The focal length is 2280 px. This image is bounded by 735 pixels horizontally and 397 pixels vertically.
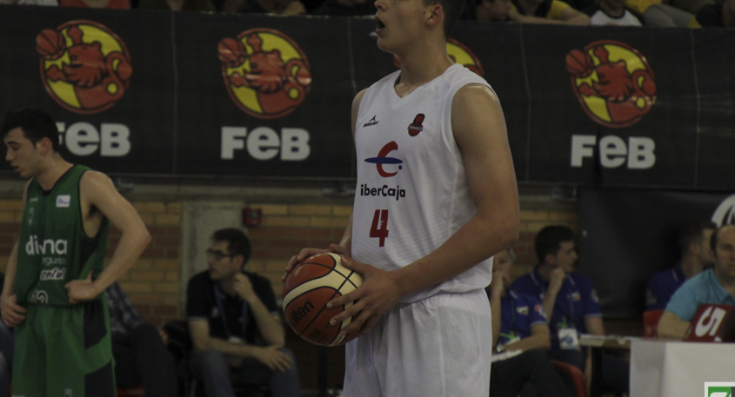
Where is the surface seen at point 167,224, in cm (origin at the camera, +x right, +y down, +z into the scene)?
(-152, 20, 1732)

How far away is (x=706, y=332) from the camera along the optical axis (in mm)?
13190

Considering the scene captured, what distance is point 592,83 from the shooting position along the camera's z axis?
59.0 ft

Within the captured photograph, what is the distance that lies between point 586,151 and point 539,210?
0.70 m

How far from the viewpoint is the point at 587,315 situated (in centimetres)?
1692

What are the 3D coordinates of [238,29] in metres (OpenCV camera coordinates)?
(-0.97, -1.28, 17.24)

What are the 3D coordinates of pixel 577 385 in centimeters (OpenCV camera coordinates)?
(144, 129, 1571)

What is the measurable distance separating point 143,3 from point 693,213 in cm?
469

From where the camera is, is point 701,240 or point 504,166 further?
point 701,240

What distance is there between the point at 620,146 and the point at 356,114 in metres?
11.0

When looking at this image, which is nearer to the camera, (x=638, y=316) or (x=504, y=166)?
(x=504, y=166)

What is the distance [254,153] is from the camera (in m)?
17.1

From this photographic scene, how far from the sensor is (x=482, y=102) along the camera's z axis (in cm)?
622

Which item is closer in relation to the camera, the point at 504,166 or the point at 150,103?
the point at 504,166

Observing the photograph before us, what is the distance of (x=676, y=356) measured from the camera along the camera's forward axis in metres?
12.4

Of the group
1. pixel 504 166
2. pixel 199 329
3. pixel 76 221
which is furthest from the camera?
pixel 199 329

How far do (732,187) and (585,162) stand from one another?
3.98ft

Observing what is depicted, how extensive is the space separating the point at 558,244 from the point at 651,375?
168 inches

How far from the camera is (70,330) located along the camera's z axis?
11574 millimetres

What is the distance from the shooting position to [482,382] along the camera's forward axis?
6326 millimetres

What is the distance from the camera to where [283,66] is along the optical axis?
17.3m

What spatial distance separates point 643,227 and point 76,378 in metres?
7.69

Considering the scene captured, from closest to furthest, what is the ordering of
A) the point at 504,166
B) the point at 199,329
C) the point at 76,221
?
the point at 504,166
the point at 76,221
the point at 199,329
